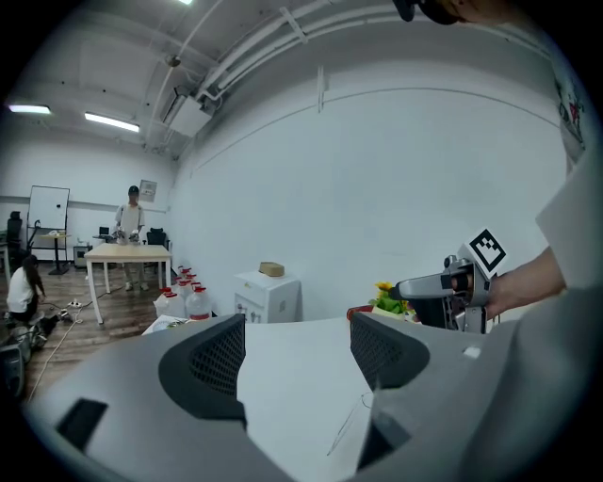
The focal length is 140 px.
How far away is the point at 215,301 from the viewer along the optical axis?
1.564 m

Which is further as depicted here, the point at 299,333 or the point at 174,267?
the point at 174,267

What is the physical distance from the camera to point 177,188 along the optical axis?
9.424ft

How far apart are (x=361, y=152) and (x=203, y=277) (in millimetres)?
2282

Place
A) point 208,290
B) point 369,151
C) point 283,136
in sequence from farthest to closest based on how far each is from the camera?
point 208,290 > point 283,136 > point 369,151

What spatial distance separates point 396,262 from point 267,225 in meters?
0.913

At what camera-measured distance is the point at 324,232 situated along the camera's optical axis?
0.854 m

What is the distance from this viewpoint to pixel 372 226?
709 millimetres

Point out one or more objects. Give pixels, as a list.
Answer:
- glasses (350, 426)

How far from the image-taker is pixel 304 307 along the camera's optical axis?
90.6 centimetres

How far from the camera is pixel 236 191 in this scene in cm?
137.0

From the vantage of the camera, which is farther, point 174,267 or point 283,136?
point 174,267

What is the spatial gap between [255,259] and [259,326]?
73.7cm

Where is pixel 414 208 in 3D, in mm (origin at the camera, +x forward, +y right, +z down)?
(597, 566, -166)

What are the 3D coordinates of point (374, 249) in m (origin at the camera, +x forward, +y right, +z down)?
(0.701, 0.385, 0.040)

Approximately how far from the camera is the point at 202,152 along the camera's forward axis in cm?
210.8

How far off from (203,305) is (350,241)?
1.573 m

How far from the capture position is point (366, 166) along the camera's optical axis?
721mm
